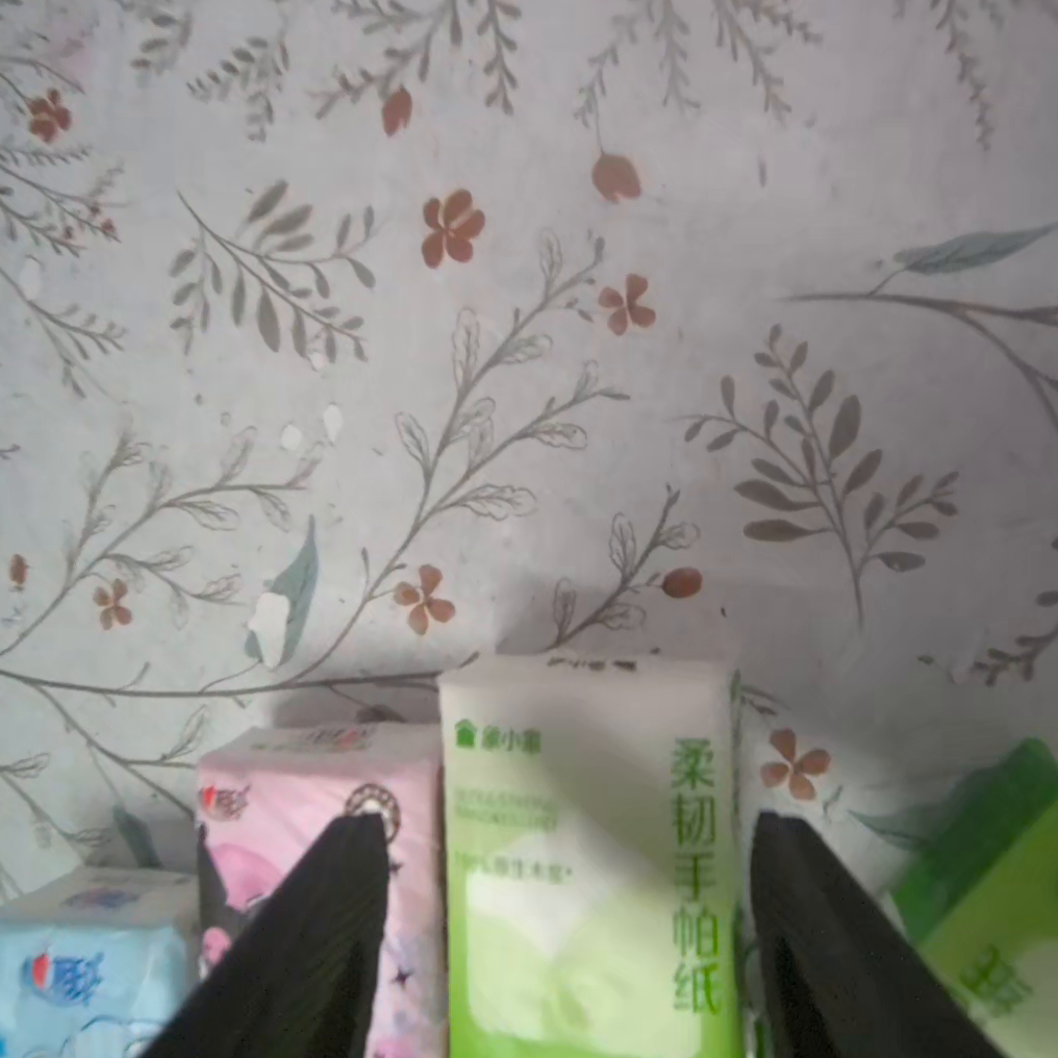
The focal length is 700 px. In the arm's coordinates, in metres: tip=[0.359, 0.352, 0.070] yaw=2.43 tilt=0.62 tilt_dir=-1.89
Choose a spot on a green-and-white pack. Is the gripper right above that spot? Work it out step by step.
Green-and-white pack: pixel (592, 878)
Spot straight below the gripper: (606, 802)
Offset right in the image: about -0.003 m
Offset up in the image: about -0.012 m
Image right, in the arm's axes = (cos(yaw), sin(yaw)) = (cos(2.43), sin(2.43)) = (-0.757, 0.653)
Image up, in the arm's axes = (-sin(yaw), cos(yaw)) = (-0.653, -0.757)
Move = offset right * image right + offset up * image up = -0.003 * (-0.757, 0.653) + (-0.012) * (-0.653, -0.757) = (0.010, 0.007) m
Goal = tip + move = (0.359, 0.352) + (0.010, 0.007) = (0.369, 0.359) m
Length of the move = sqrt(0.010^2 + 0.007^2) = 0.012 m
Lined up (within 0.02 m)? 0.012 < 0.02, so yes
